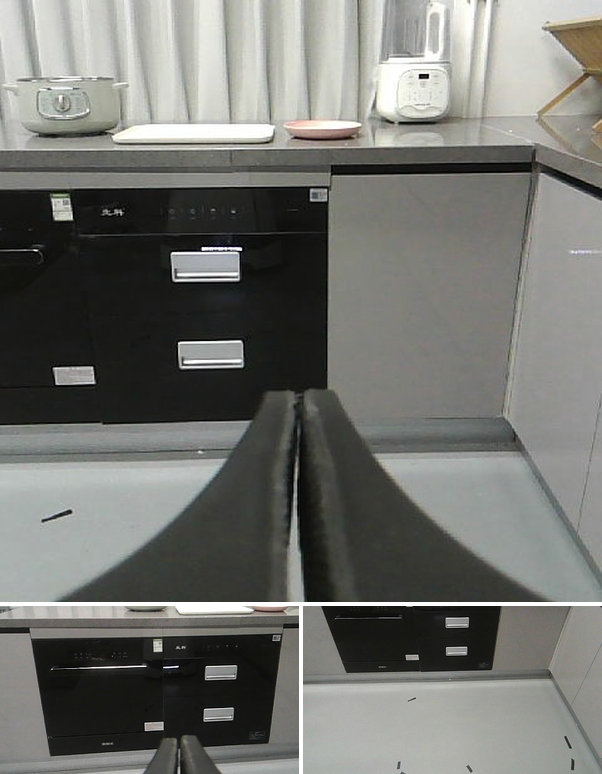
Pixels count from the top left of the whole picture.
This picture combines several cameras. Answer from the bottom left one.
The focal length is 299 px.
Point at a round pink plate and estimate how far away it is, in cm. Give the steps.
Location: (269, 607)
Opposite edges: (252, 607), (287, 607)
Size in pixels = 287 - 252 = 35 px
Physical size ~ 18.0 cm
Depth = focal length * physical size / size in pixels = 299 * 18.0 / 35 = 153.8 cm
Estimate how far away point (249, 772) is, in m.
1.606
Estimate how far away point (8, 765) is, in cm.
153.7
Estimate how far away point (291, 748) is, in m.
1.717
